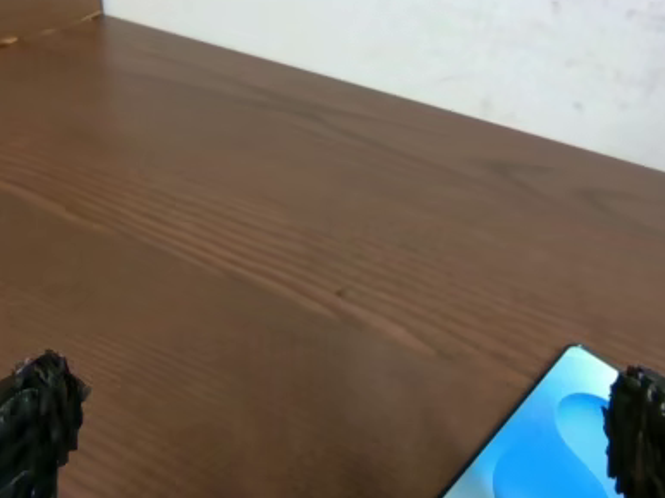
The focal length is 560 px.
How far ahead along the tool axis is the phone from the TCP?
109 millimeters
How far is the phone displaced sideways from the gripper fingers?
90 millimeters right
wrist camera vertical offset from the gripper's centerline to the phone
158 millimeters down
